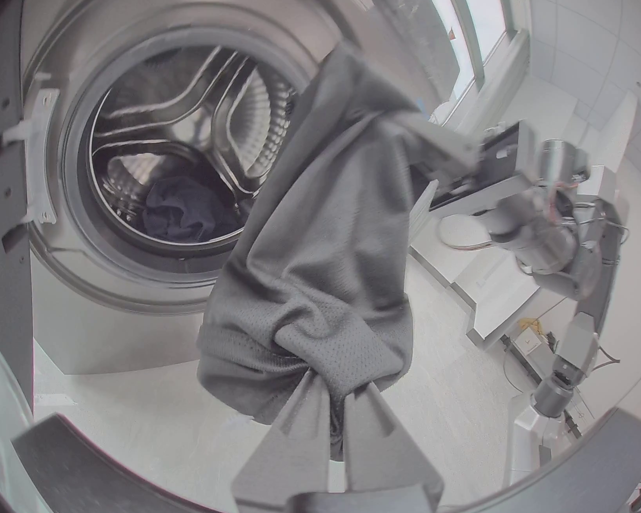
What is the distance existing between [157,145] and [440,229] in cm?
246.6

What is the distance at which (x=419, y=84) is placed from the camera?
0.23 metres

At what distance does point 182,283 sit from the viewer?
27.4 cm

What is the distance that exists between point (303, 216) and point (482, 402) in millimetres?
1436

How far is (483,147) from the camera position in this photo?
0.338 ft

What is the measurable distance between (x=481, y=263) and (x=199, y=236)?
2684 mm

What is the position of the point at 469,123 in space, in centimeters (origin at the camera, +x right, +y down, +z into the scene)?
(132.4, -120.0, 134.1)

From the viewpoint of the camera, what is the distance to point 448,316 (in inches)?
59.24

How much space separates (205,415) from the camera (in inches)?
14.14

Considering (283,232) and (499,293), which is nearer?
(283,232)

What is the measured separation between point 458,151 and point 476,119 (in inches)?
82.71

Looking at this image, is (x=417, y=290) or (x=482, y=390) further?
(x=417, y=290)

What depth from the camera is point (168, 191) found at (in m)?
0.35

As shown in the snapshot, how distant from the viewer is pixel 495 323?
1302 mm

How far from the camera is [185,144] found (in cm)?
36.4

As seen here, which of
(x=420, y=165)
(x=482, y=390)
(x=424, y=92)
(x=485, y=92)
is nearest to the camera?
(x=420, y=165)

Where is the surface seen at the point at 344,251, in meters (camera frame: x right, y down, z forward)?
(0.012, -0.003, 0.102)
